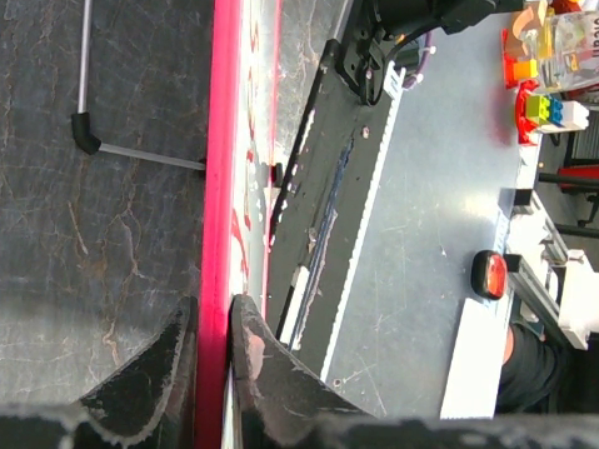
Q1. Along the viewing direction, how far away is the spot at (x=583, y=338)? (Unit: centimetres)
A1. 109.4 cm

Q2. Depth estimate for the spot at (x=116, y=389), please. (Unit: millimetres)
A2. 83 mm

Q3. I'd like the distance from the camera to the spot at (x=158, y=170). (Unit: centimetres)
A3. 35.8 cm

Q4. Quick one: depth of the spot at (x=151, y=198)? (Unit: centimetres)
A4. 35.3 cm

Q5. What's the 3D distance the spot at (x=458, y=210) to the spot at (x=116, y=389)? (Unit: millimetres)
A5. 704 mm

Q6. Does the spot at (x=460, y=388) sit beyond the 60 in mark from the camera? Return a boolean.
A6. false

